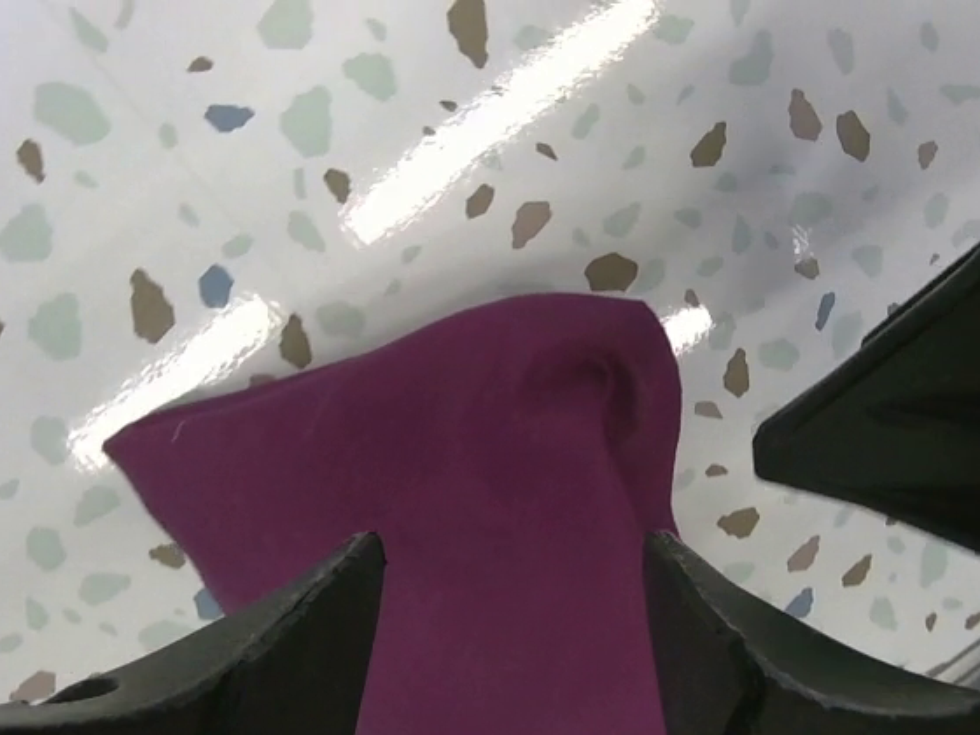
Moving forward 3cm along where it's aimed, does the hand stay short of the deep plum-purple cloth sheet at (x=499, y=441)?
Yes

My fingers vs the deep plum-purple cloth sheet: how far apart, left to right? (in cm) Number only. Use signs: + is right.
-0.8

